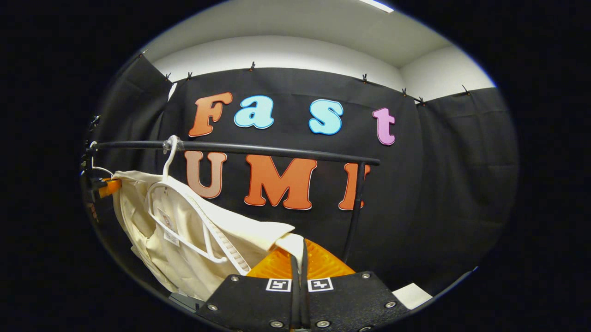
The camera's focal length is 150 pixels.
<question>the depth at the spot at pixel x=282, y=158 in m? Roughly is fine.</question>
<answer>0.83 m</answer>
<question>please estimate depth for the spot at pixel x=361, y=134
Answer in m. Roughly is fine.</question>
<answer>0.85 m</answer>
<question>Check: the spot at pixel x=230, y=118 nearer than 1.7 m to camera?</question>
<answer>yep</answer>
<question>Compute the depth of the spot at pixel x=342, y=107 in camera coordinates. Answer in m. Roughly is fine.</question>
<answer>0.85 m</answer>
